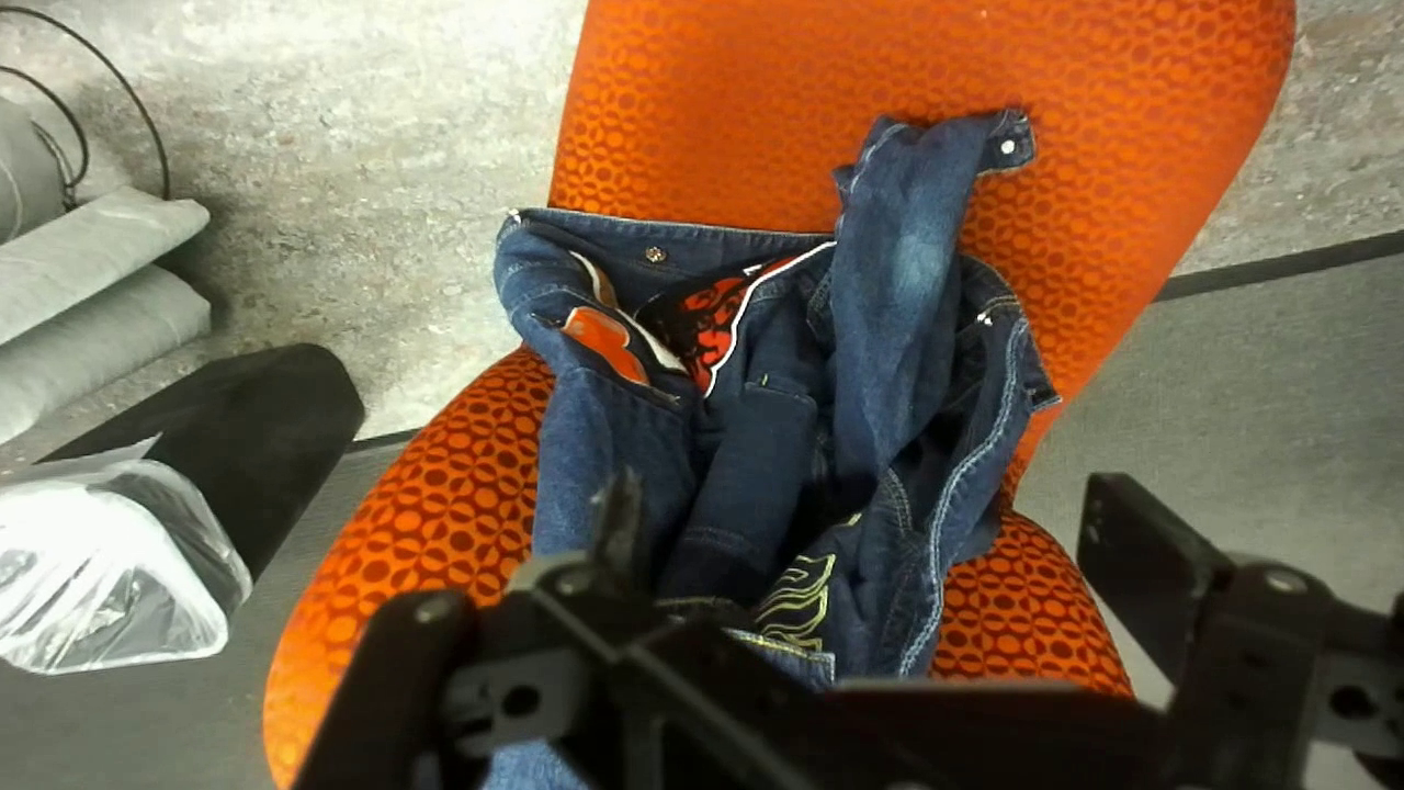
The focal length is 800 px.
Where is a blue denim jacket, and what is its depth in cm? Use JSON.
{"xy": [796, 369], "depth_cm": 54.5}
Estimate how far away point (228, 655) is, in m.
1.954
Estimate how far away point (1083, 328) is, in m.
0.650
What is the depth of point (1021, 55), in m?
0.576
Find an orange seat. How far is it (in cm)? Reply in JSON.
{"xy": [728, 97], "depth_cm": 60.8}
